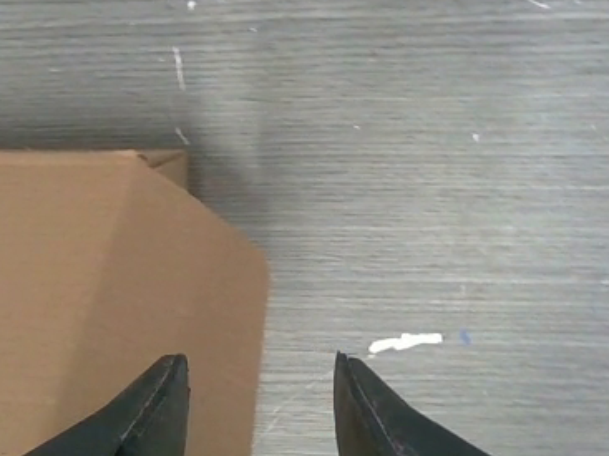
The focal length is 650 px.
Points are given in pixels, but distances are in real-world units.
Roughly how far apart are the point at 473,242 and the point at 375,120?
0.216 ft

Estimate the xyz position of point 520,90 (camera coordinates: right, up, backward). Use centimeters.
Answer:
(8.4, 5.3, -26.6)

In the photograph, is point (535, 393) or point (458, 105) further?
point (535, 393)

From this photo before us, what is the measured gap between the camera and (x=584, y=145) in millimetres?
270

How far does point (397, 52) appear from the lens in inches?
10.42

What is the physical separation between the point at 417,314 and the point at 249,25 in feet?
0.456

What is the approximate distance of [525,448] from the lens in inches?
11.71

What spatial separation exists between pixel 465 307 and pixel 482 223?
3.7 centimetres

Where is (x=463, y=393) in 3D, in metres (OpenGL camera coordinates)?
(0.072, -0.075, -0.293)

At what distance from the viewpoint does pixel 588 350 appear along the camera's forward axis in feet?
0.942

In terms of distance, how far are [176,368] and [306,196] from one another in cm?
15.5

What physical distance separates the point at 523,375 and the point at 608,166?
0.312 feet

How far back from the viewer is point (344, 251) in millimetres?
282

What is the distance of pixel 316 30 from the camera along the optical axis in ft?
0.866

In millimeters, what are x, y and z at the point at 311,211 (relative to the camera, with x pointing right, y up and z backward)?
(2, 7, -279)

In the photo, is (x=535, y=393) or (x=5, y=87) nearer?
(x=5, y=87)

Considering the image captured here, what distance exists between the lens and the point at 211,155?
0.902 ft

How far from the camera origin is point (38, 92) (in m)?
0.272

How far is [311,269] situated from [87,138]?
111 millimetres

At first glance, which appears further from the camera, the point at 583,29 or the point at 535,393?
the point at 535,393

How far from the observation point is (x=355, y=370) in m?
0.129
